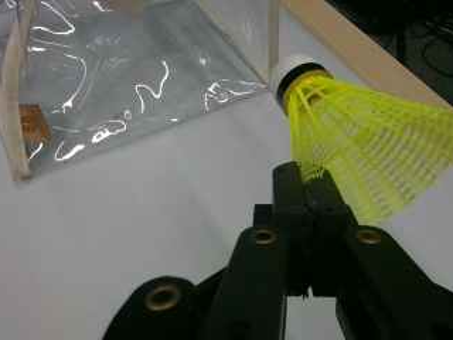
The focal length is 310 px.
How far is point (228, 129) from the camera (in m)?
0.299
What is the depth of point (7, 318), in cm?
19.8
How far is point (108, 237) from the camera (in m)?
0.232
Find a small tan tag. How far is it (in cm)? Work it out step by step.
Pixel: (29, 123)
Edge pixels: (31, 105), (38, 142)
Apparent span = √((38 − 31)² + (142 − 105)²) = 38 px
Real span ≈ 3.0 cm
Distance = focal length × real span / apparent span = 310 × 3.0 / 38 = 24.5 cm
